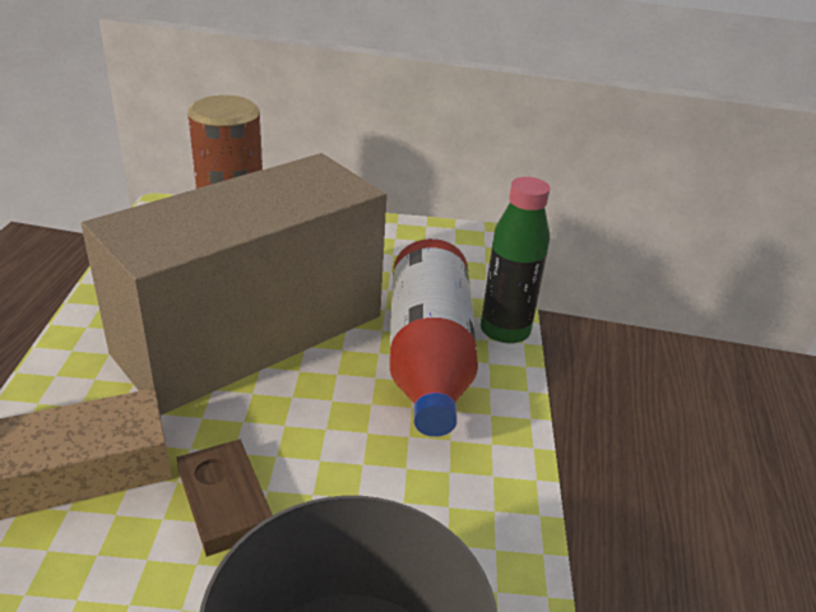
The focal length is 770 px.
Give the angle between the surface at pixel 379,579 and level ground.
83°

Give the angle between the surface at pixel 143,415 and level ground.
0°

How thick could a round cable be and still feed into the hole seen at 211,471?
0.022 m

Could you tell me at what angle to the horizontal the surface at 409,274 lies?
38°

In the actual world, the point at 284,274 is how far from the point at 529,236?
0.191 m

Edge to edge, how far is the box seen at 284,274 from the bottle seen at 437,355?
0.009 m

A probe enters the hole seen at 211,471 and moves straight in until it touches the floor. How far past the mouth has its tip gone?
0.004 m

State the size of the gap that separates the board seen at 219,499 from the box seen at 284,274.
0.057 m

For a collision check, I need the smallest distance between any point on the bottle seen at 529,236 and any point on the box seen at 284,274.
0.088 m

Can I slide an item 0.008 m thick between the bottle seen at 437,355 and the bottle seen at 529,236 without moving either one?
yes

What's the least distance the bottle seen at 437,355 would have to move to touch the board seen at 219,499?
0.111 m

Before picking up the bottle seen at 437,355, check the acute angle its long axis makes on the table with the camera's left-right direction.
90°

